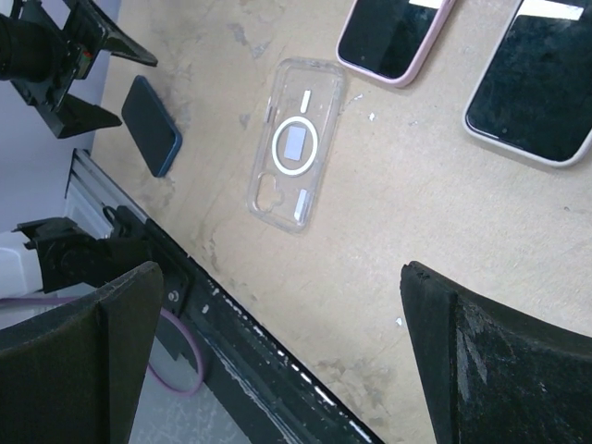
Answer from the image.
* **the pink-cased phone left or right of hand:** right
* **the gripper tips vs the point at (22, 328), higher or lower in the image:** higher
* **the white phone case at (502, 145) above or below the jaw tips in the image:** above
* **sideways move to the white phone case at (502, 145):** right by 13.9 centimeters
